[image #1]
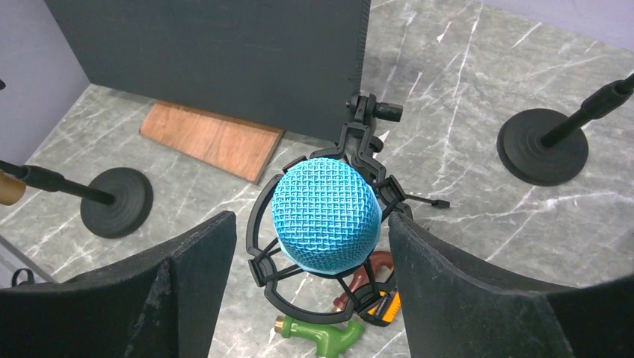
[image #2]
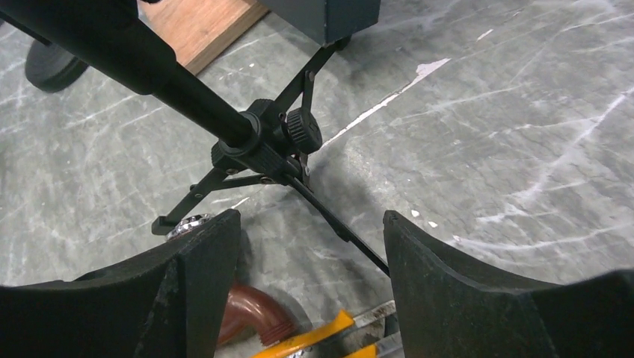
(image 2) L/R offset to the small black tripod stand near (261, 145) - 2.2 centimeters to the left.
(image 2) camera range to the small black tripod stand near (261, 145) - 14.5 centimeters.
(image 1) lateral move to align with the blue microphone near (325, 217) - 0.7 centimeters to the right.
